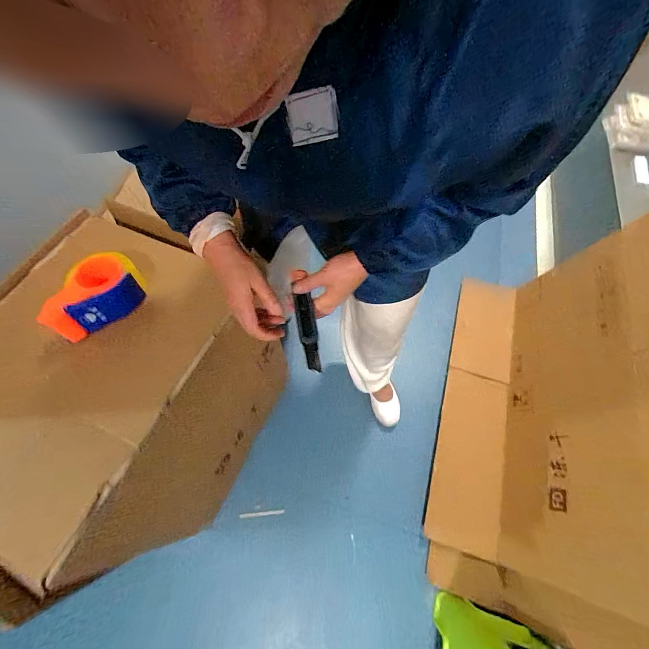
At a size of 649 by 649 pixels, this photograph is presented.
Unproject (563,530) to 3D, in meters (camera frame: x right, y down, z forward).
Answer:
(0.603, 0.517, 0.812)

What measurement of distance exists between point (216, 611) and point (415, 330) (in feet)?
3.606

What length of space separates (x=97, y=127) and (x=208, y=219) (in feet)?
0.466

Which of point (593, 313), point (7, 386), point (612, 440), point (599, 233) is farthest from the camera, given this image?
point (599, 233)

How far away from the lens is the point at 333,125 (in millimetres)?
175

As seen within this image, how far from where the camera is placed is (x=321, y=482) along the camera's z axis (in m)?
1.062

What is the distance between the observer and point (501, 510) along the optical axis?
0.984 meters

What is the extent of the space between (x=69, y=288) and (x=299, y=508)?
87.4 centimetres

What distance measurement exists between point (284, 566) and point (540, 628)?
658 mm

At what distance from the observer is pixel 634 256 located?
2.931 ft

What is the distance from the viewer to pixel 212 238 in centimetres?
43.4

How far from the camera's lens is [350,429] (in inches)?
44.44

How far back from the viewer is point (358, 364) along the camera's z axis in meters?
1.060

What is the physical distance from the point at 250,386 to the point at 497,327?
0.971 metres

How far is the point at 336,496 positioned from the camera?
3.419 feet

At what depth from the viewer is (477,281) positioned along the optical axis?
1.355 meters

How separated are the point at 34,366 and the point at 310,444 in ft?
2.607

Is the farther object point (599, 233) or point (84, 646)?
point (599, 233)

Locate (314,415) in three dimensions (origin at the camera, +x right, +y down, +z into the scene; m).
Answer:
(-0.035, 0.322, 1.137)

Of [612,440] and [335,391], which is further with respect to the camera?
[335,391]

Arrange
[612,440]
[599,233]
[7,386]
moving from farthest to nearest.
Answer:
[599,233] → [612,440] → [7,386]

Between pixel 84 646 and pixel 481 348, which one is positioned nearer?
pixel 84 646

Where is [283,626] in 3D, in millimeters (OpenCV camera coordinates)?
(-111, 826, 881)
